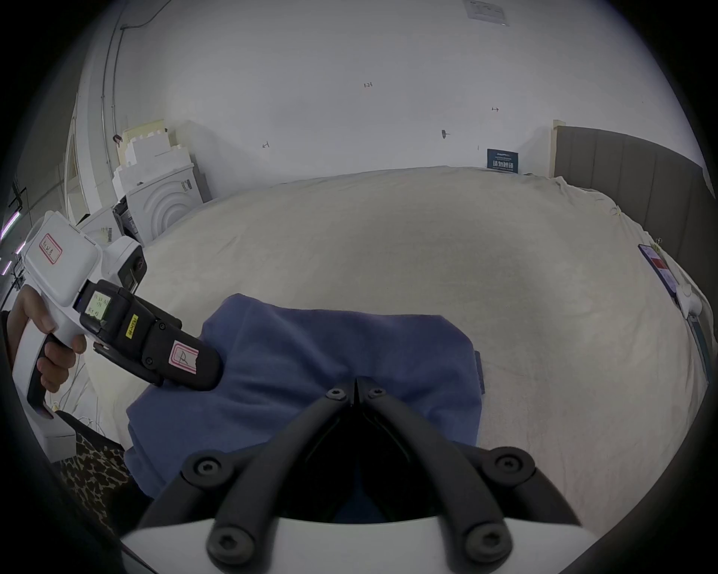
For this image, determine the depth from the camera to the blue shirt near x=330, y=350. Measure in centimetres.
14.2
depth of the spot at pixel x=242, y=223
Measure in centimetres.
46.7
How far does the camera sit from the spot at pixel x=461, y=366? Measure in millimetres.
114
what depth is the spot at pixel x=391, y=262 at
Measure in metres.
0.245
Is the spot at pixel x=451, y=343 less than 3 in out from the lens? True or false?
False
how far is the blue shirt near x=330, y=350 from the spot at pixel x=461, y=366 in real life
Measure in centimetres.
8.7
